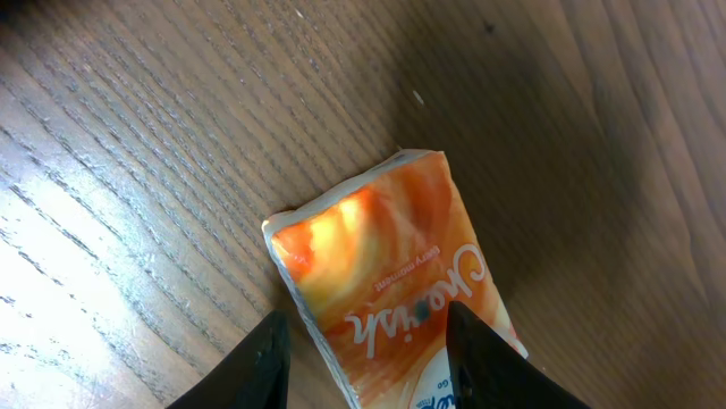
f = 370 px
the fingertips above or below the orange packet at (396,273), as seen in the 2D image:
below
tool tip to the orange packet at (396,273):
2cm
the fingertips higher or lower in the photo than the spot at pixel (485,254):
lower
